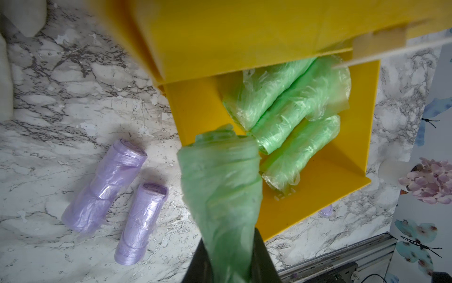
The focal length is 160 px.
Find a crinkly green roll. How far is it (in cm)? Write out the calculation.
Pixel: (311, 135)
Opposite edges: (268, 184), (327, 117)
Span in the image = √((327 - 268)² + (184 - 117)²) = 89 px
True span ≈ 9.3 cm
Distance = focal length × true span / span in the image = 160 × 9.3 / 89 = 16.7 cm
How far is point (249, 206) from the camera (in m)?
0.069
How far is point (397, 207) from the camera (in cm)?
53.9
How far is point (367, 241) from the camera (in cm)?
48.6
